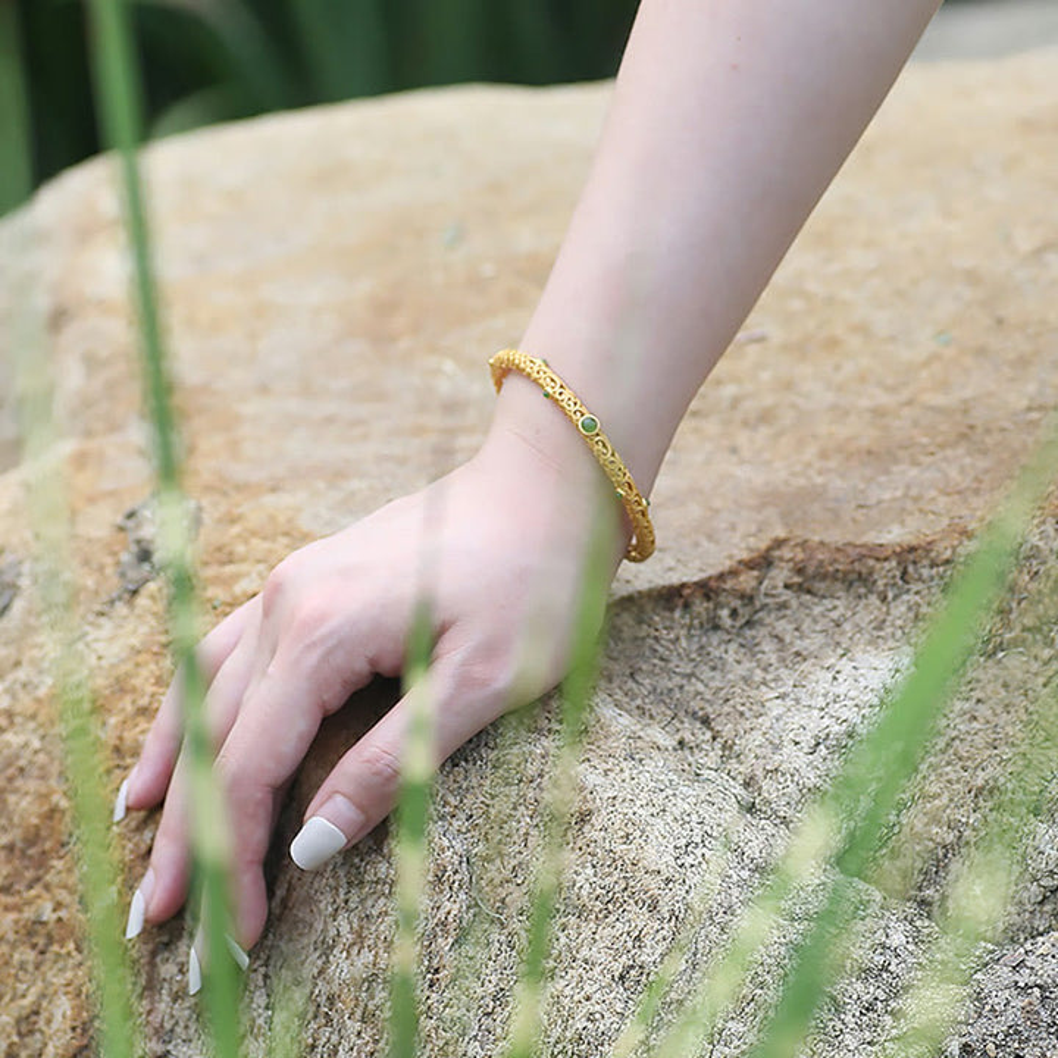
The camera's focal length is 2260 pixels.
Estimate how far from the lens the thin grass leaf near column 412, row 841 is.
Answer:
44.9 cm
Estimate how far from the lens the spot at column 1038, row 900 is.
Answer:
57.1 cm
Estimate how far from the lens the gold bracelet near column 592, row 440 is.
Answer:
59.0 cm
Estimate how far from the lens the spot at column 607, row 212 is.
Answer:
58.1 cm
